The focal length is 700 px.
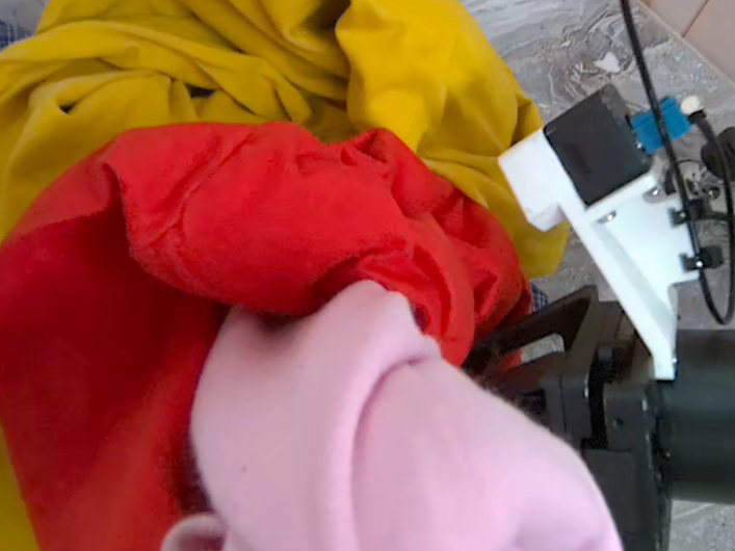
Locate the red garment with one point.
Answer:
[216, 226]

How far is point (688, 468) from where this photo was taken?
0.761 ft

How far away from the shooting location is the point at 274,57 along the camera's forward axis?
0.932 feet

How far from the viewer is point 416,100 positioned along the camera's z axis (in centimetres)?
28.6

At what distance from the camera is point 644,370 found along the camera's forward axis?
229 mm

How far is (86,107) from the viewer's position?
242 millimetres

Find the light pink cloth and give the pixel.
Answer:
(398, 482)

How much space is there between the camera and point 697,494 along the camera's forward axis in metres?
0.236

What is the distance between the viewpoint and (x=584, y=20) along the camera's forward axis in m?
0.532

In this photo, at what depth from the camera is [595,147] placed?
0.732 ft
